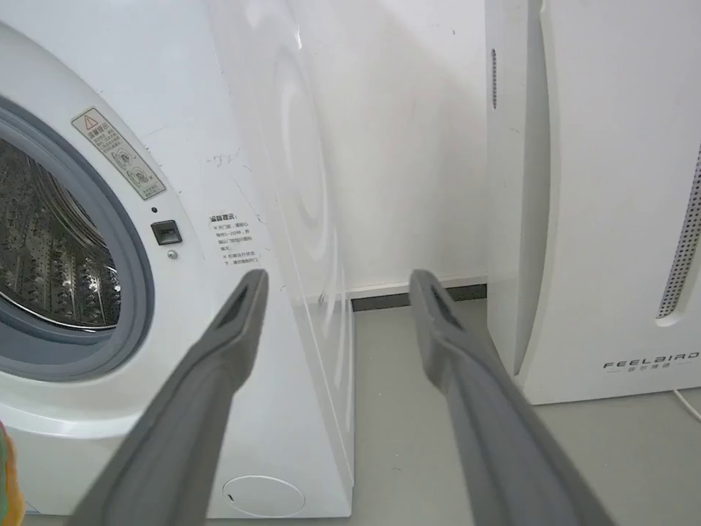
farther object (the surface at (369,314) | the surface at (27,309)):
surface at (369,314)
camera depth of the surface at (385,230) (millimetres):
855
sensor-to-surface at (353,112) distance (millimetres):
733
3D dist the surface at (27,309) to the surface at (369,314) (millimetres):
709
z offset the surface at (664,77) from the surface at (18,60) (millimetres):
123
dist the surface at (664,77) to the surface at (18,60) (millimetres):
591
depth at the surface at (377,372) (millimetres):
779
